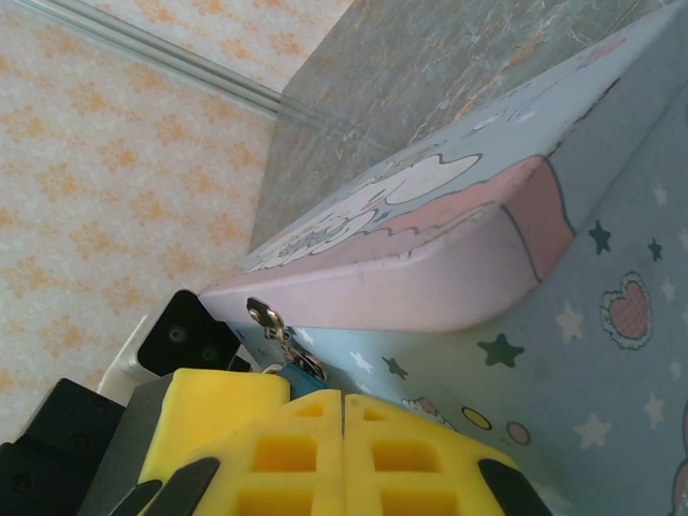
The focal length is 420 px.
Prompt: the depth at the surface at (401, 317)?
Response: Close to 7.3 cm.

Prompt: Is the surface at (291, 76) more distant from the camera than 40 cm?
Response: yes

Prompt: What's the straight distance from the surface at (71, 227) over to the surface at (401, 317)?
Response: roughly 68.7 cm

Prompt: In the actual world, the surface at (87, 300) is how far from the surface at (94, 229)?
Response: I get 10.7 cm.

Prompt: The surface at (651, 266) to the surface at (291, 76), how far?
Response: Straight line: 72.5 cm.

